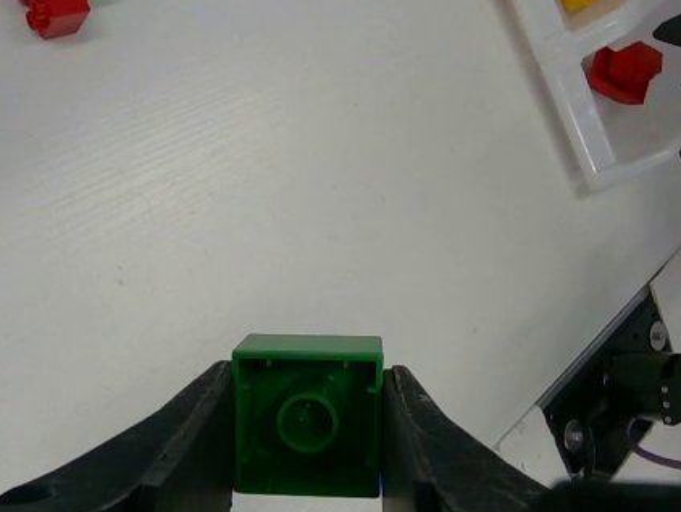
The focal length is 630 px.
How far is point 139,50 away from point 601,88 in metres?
0.422

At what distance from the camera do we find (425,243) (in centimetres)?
47.2

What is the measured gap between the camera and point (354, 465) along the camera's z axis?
132 millimetres

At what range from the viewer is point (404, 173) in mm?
465

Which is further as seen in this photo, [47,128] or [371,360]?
[47,128]

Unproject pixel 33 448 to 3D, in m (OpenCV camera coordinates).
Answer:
(-0.155, 0.097, 0.307)

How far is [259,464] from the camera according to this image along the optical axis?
132 millimetres

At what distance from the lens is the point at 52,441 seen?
0.313 meters

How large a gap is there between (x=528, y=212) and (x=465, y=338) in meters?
0.130

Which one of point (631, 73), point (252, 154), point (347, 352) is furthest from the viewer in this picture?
point (631, 73)

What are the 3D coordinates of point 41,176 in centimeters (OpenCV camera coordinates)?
(-15.3, -4.0, 32.2)

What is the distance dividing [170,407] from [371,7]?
0.406 m

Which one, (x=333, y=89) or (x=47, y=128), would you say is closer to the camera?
(x=47, y=128)

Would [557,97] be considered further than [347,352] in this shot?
Yes

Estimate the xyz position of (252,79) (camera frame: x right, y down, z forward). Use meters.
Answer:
(-0.054, -0.108, 0.398)

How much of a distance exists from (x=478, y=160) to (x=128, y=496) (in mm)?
471

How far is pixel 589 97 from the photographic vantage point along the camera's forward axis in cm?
53.1

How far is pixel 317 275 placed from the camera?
41.4 centimetres

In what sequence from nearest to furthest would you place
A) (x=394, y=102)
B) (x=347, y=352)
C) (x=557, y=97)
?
(x=347, y=352) < (x=394, y=102) < (x=557, y=97)

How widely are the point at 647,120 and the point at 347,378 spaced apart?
1.883 ft

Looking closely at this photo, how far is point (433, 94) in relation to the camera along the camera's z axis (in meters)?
0.487

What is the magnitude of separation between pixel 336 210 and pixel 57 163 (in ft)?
0.578

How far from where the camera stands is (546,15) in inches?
20.04
